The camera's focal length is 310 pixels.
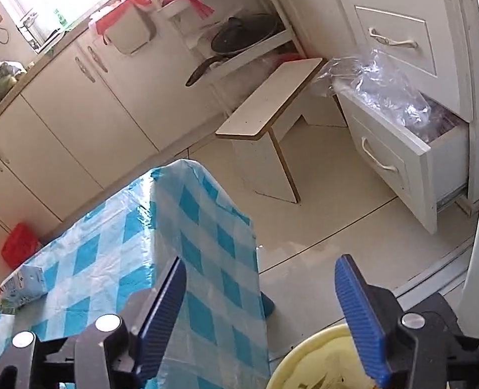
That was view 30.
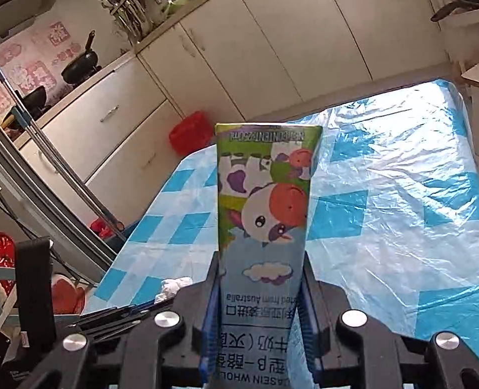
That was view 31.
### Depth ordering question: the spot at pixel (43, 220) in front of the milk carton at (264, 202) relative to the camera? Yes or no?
No.

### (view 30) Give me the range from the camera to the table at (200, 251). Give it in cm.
It's about 46.5 centimetres away.

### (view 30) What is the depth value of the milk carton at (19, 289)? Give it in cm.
Somewhere near 37.1 centimetres.

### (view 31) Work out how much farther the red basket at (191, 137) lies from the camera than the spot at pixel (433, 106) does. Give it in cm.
It's 130.7 centimetres farther away.

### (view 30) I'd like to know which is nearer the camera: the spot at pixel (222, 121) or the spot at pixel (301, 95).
the spot at pixel (301, 95)

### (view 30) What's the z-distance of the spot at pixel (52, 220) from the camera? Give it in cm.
Around 152.2 centimetres.

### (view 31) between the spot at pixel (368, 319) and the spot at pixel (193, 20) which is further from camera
The spot at pixel (193, 20) is further.

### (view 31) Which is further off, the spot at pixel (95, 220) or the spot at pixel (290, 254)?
The farther one is the spot at pixel (95, 220).

